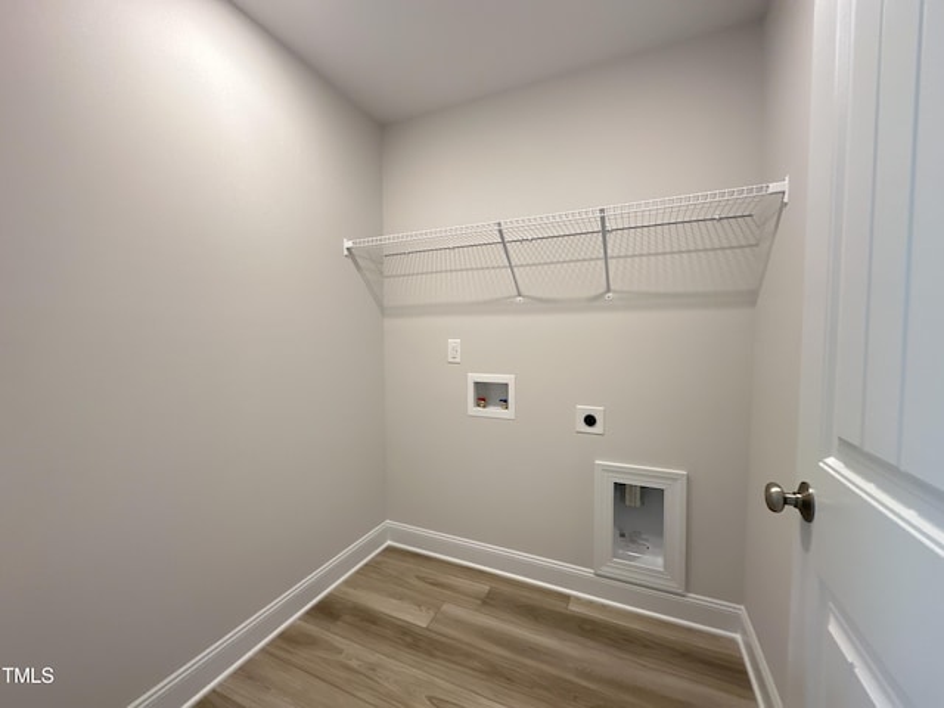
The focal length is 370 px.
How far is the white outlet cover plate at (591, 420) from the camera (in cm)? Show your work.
Endpoints: (590, 405), (590, 434)
Real span ~ 13.0 cm
Span in pixels = 434 - 405 = 29 px
Depth = focal length * real span / span in pixels = 370 * 13.0 / 29 = 165.9 cm
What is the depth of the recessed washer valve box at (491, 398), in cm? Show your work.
Endpoints: (467, 396), (514, 396)
Real span ~ 24.5 cm
Span in pixels = 514 - 467 = 47 px
Depth = focal length * real span / span in pixels = 370 * 24.5 / 47 = 192.9 cm
